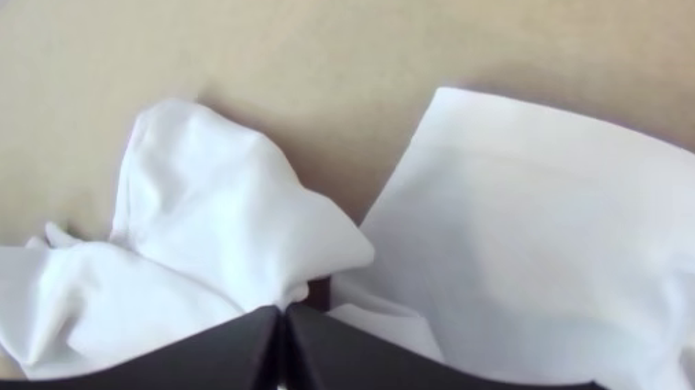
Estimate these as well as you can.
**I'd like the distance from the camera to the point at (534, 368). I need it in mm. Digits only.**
180

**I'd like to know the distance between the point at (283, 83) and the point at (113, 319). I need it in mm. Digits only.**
171

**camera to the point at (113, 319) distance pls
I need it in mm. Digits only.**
248

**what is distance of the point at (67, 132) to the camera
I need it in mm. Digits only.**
385

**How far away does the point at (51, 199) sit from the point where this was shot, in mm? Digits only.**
399

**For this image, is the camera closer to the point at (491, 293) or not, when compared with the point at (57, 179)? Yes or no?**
yes

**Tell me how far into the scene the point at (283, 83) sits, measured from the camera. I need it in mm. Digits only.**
253

